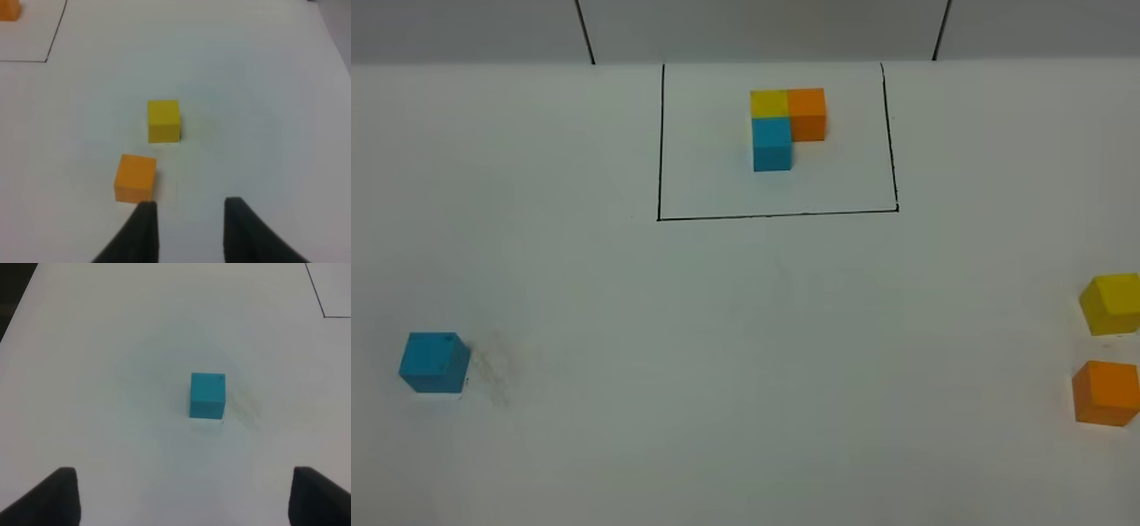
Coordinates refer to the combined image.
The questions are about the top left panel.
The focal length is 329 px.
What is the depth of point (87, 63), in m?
0.52
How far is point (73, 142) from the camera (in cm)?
42.2
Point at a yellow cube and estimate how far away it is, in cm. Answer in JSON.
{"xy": [163, 120], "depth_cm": 40.2}
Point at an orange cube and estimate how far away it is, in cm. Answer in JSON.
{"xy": [135, 178], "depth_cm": 35.4}
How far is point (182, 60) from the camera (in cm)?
53.9
